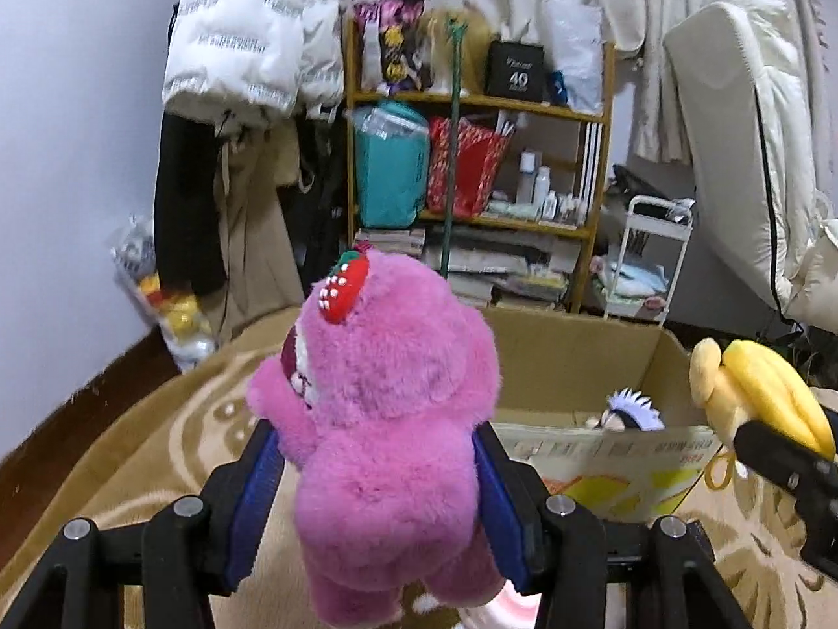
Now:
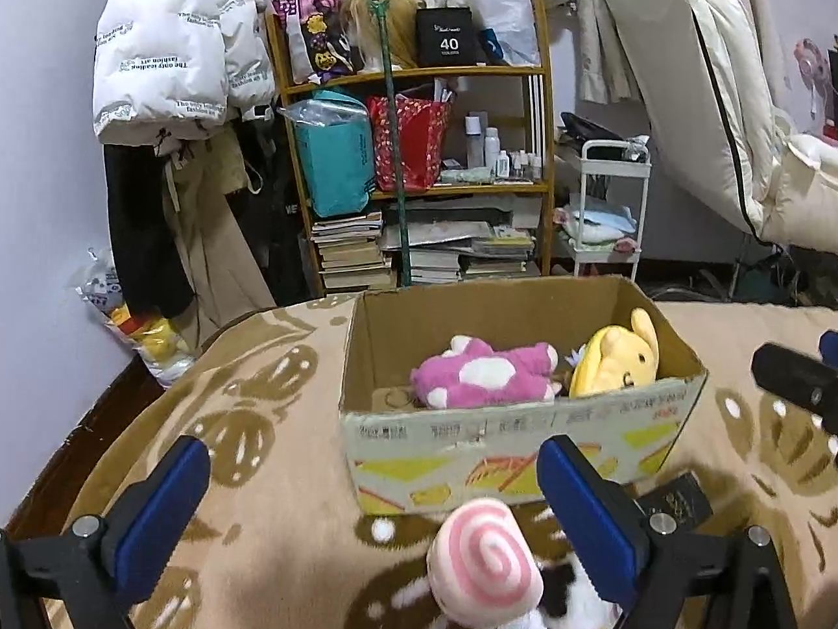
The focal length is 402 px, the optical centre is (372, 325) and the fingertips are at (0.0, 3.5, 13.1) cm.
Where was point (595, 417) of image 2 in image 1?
[633, 452]
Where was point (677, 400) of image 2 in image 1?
[703, 449]
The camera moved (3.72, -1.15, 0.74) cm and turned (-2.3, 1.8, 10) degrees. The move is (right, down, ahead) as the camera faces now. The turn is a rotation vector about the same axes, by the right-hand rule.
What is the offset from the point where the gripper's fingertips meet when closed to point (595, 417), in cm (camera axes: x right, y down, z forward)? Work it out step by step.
Match in image 1: (633, 452)
Lens distortion: too large to triangulate
Depth ≈ 20.2 cm
Right of the camera ≈ 12.9 cm
Down from the camera ≈ 5.3 cm
Offset = (right, down, depth) − fingertips = (12.9, 5.3, 20.2) − (0.0, 3.5, 13.1) = (12.9, 1.8, 7.1) cm
Between the fingers? no
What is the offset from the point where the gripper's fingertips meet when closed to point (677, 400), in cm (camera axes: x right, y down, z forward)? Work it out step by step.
Match in image 1: (703, 449)
Lens distortion: too large to triangulate
Depth ≈ 19.8 cm
Right of the camera ≈ 19.5 cm
Down from the camera ≈ 4.8 cm
Offset = (right, down, depth) − fingertips = (19.5, 4.8, 19.8) − (0.0, 3.5, 13.1) = (19.5, 1.3, 6.7) cm
Between the fingers? no
